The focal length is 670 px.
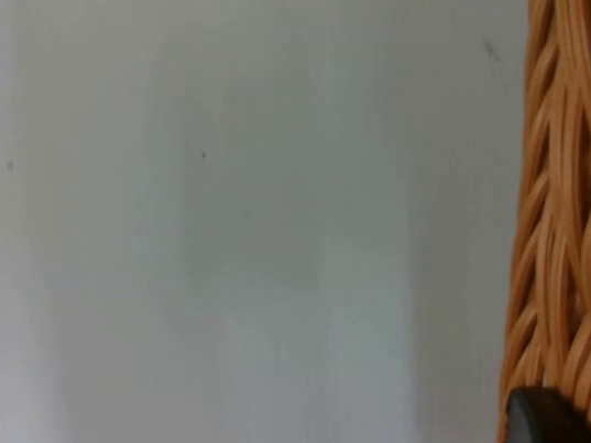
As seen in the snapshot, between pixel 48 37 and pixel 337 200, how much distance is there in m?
0.10

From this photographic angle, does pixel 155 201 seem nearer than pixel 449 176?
Yes

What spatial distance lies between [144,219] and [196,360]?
4.8 centimetres

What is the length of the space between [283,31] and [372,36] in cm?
3.3

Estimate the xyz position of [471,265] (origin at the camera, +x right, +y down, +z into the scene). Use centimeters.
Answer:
(6.7, 1.7, 25.7)

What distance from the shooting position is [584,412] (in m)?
0.12

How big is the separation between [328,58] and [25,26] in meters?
0.09

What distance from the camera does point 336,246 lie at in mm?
234

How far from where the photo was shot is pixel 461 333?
257 millimetres

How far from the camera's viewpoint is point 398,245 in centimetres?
24.4

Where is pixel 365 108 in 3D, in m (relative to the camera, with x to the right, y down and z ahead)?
(0.024, -0.039, 0.236)

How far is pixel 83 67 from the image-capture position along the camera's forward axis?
19.9 cm

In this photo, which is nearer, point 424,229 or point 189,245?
point 189,245

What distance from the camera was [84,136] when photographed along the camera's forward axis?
0.20 m

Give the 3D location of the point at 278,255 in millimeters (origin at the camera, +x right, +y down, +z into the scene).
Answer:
(-6, 11, 226)

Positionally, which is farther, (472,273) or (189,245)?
(472,273)

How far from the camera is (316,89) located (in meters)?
0.23

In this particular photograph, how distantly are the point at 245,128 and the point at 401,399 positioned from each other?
11.4cm

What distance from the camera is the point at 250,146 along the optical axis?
220 millimetres

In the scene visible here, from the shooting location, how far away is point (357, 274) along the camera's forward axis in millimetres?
238
